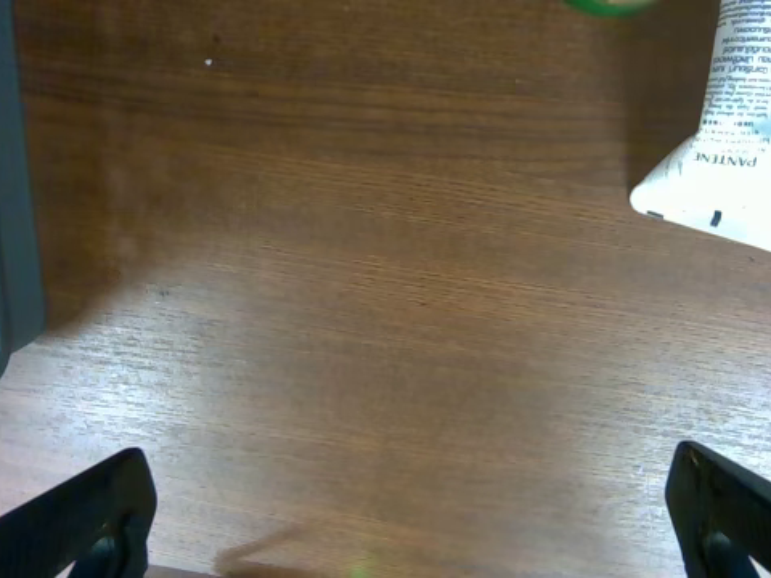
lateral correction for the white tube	right
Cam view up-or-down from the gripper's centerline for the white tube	up
